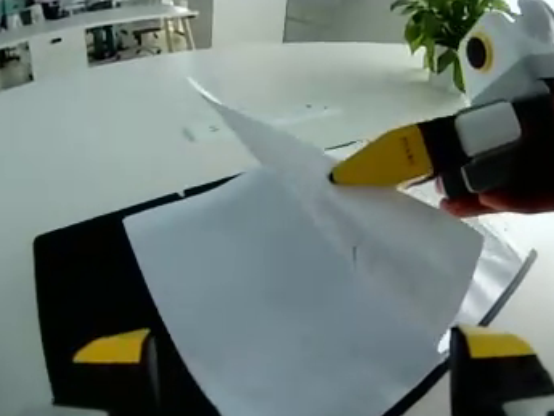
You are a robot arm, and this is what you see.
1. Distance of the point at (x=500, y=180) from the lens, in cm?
15.2 centimetres
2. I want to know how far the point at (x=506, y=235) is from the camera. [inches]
13.4 inches
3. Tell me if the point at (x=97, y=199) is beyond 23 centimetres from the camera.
yes
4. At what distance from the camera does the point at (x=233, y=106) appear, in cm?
60.4 centimetres
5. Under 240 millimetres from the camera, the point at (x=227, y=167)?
no
